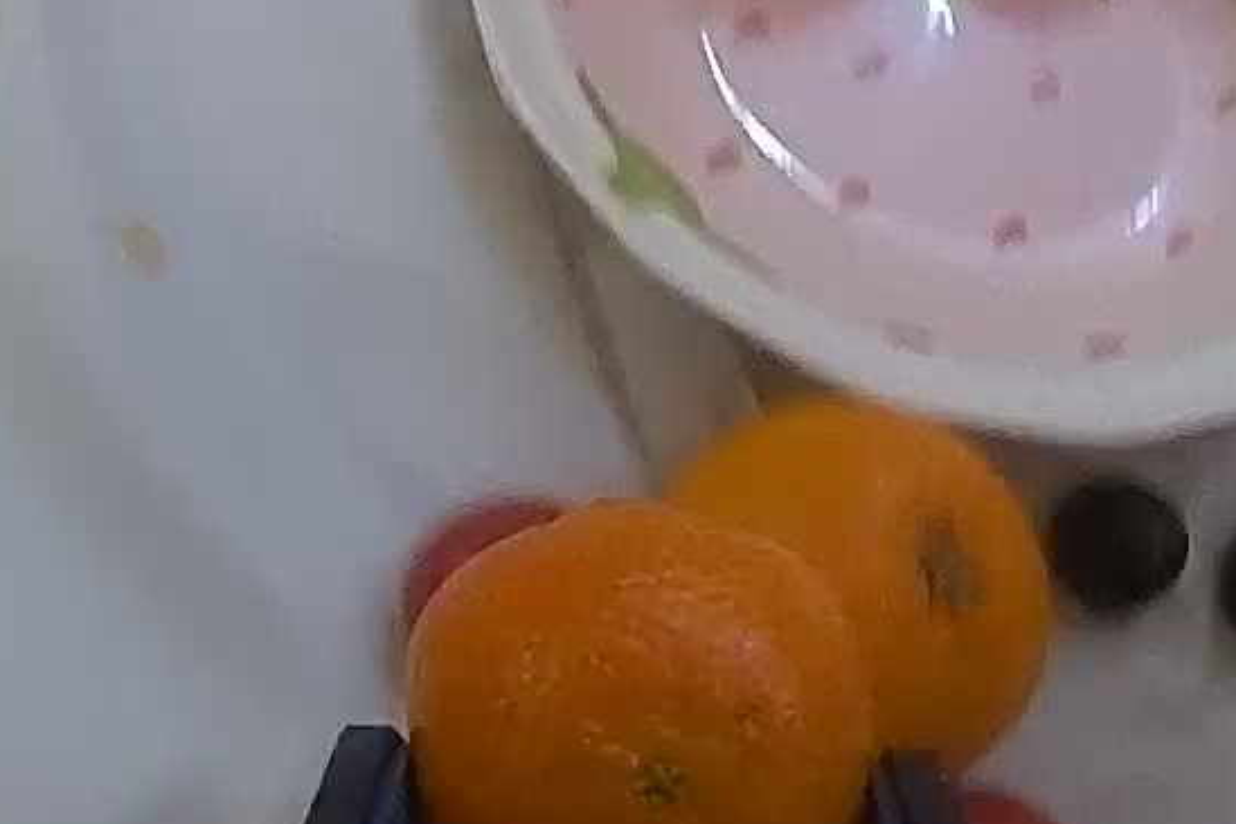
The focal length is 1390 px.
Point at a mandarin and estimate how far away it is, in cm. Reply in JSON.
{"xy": [640, 744], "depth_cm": 10.7}
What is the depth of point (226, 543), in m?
0.203
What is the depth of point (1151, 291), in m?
0.251
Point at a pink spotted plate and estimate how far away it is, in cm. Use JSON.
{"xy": [1079, 316], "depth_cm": 24.7}
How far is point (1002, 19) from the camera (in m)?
0.276
